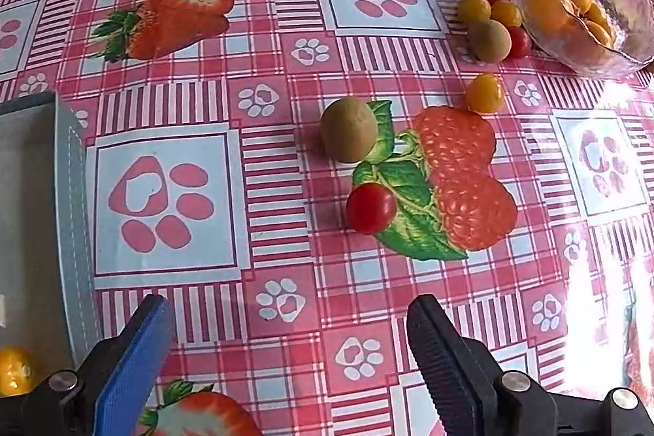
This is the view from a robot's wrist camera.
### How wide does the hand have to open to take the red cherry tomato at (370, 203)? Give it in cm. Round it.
2 centimetres.

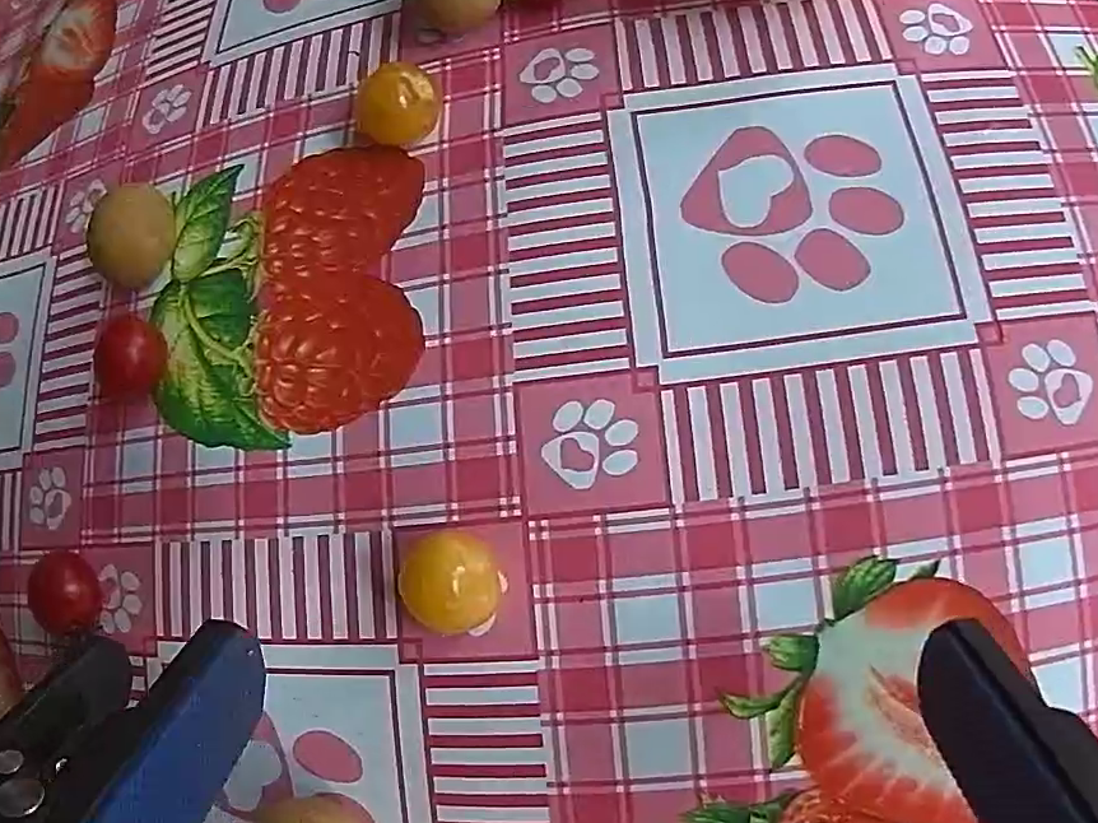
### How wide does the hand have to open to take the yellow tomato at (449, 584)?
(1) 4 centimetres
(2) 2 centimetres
2

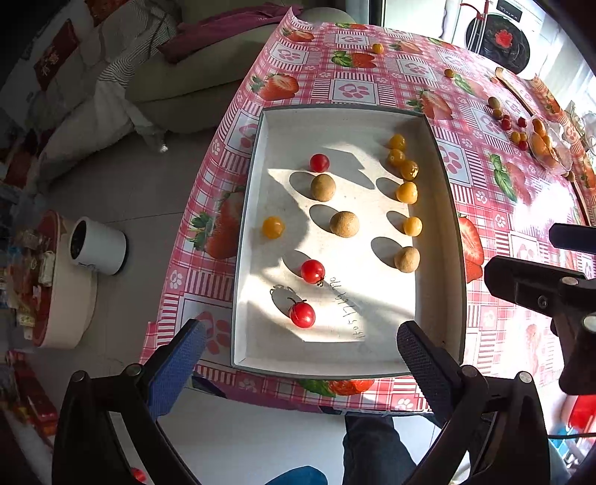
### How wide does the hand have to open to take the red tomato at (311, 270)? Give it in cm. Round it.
2 centimetres.

